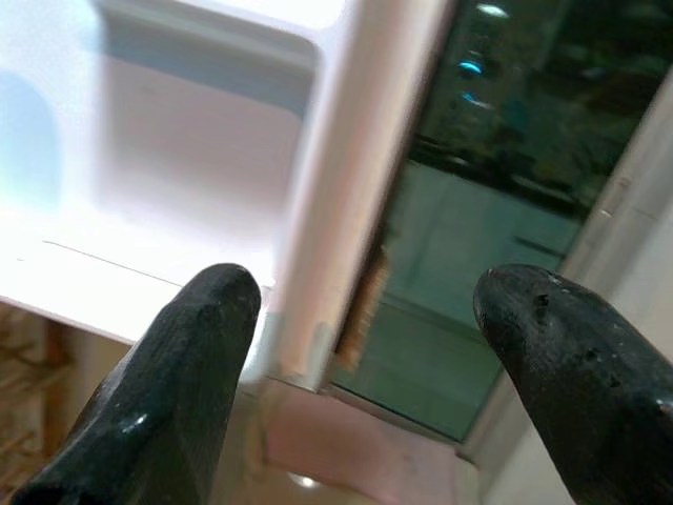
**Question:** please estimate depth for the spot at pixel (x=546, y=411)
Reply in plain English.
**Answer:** The distance between the lens and the spot at pixel (x=546, y=411) is 2.9 inches.

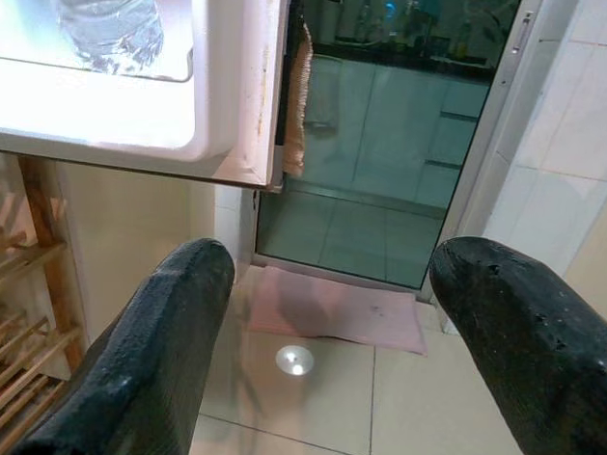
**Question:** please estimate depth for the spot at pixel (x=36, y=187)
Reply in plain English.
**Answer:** The distance between the lens and the spot at pixel (x=36, y=187) is 22.5 inches.

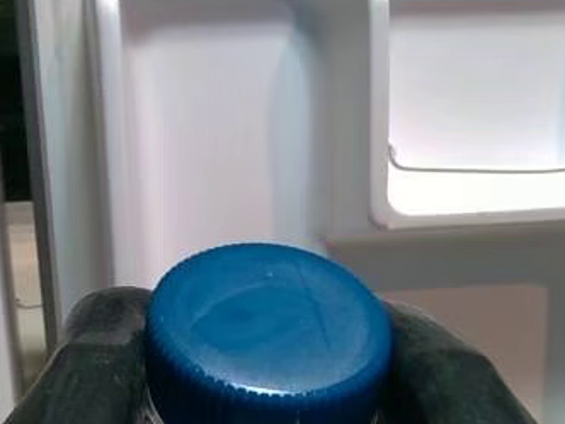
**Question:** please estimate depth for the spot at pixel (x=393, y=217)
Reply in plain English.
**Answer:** The distance between the lens and the spot at pixel (x=393, y=217) is 16.0 inches.

